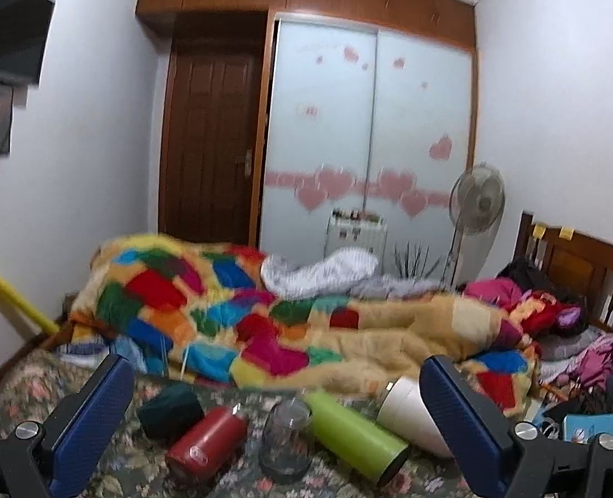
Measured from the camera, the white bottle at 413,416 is 415 mm away.
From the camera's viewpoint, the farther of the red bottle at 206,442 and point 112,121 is point 112,121.
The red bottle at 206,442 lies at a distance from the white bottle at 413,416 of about 275 mm.
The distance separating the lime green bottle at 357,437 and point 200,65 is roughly 3066 mm.
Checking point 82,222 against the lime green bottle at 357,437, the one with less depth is the lime green bottle at 357,437.
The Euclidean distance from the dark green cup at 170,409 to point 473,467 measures 419 mm.
